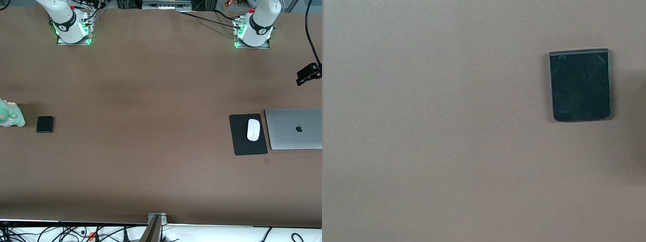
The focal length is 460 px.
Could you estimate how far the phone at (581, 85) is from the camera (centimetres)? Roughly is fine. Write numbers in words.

fifty-six centimetres

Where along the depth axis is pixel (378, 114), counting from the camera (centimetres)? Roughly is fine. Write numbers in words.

sixty-three centimetres

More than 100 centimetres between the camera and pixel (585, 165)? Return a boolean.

false

